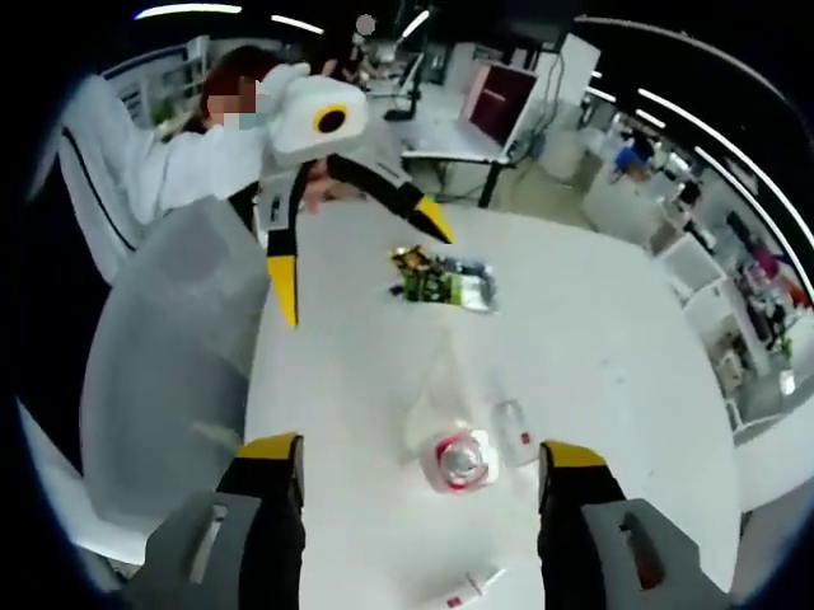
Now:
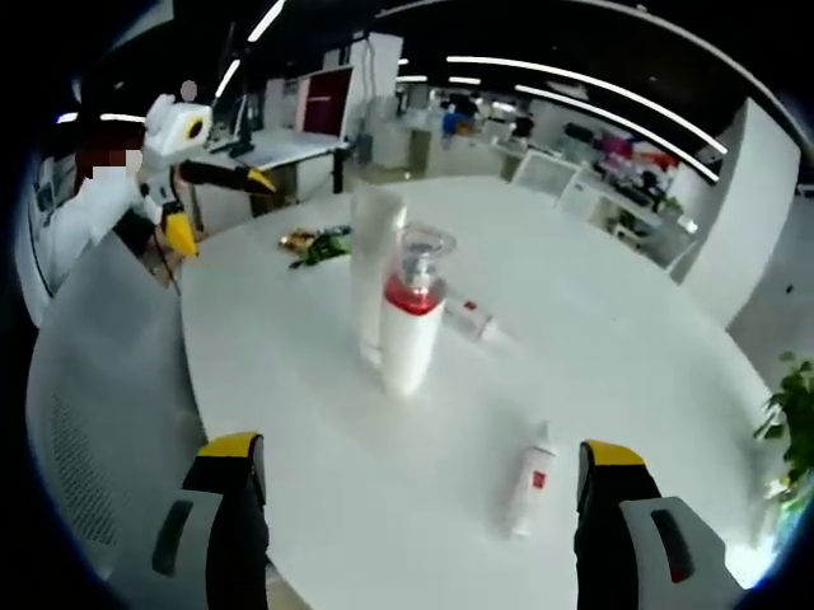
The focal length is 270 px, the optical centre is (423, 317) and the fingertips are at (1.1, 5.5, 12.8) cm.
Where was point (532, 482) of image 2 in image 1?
[446, 603]
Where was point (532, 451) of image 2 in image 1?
[467, 583]
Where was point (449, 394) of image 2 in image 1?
[451, 507]
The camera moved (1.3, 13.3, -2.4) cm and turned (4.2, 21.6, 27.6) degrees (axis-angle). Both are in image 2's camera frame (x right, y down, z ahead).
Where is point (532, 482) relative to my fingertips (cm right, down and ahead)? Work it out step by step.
In image 1: (446, 603)
Lens distortion: too large to triangulate
Estimated depth ≈ 18.5 cm
Right of the camera ≈ 9.3 cm
Down from the camera ≈ 14.0 cm
Offset = (right, down, depth) - fingertips = (9.3, 14.0, 18.5) - (1.1, 5.5, 12.8) = (8.2, 8.5, 5.7) cm
Between the fingers? no
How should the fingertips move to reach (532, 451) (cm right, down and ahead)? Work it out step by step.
In image 1: (467, 583)
Lens distortion: too large to triangulate
Estimated depth ≈ 21.0 cm
Right of the camera ≈ 9.9 cm
Down from the camera ≈ 12.2 cm
Offset = (right, down, depth) - fingertips = (9.9, 12.2, 21.0) - (1.1, 5.5, 12.8) = (8.8, 6.7, 8.2) cm
Between the fingers? no
